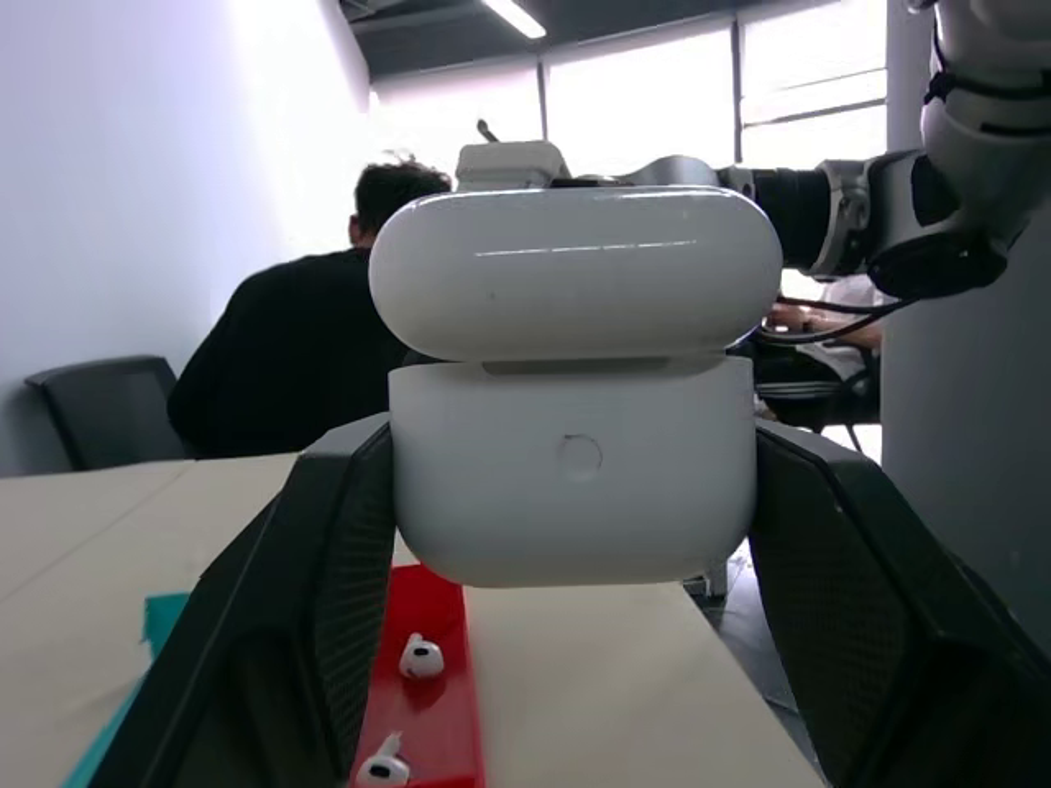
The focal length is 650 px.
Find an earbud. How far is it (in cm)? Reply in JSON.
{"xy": [421, 657], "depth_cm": 27.1}
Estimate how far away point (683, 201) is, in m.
0.081
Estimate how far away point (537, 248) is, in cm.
7.8
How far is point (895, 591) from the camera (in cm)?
6.0
